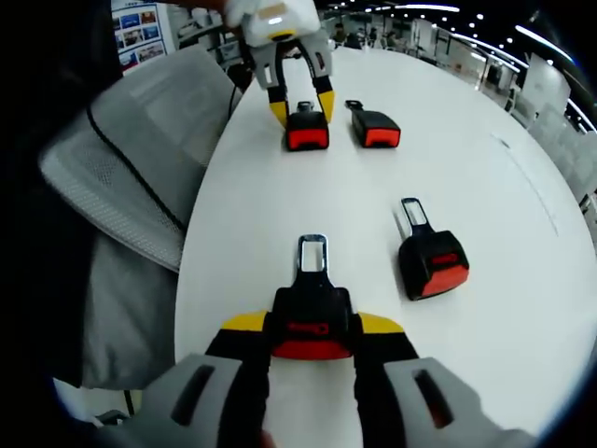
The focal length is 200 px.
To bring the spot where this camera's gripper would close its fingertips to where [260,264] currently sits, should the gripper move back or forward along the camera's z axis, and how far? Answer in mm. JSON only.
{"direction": "forward", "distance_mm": 27}

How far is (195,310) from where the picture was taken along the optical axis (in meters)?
0.133

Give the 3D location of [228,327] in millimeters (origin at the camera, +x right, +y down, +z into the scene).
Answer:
(-37, 48, 82)

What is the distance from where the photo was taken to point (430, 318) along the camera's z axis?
0.382 ft

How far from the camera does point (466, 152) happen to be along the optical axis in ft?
0.723

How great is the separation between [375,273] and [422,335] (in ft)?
0.208

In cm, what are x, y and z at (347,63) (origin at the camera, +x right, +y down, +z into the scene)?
(16.5, -64.6, 55.6)

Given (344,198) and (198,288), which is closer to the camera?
(198,288)

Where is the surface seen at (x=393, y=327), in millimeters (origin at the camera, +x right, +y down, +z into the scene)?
(44, 49, 82)

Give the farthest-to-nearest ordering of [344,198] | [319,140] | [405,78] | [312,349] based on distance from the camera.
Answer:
[405,78], [319,140], [344,198], [312,349]

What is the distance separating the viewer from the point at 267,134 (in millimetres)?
256

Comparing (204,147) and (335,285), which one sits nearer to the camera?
(335,285)

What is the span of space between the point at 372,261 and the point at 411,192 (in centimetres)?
9.1

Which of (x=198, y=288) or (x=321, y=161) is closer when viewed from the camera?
(x=198, y=288)

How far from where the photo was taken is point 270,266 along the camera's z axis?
0.496 feet

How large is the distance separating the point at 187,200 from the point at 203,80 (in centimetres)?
29.5

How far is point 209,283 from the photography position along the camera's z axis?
0.146 m

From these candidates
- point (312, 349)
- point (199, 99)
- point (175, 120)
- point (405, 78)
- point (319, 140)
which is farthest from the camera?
point (405, 78)

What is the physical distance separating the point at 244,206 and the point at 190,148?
205mm

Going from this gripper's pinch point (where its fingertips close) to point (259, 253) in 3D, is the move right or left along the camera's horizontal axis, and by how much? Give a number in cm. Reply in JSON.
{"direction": "left", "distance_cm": 4.1}

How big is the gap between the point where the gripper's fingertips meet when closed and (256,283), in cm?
4.9

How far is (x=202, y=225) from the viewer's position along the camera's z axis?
7.01 inches

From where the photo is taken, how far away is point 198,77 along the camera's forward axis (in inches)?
10.88

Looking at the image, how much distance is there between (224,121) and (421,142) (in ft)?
1.272

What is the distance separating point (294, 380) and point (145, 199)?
209mm

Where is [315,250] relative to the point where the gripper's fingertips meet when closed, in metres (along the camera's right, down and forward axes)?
(0.004, -0.044, 0.030)

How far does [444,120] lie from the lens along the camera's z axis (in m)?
0.277
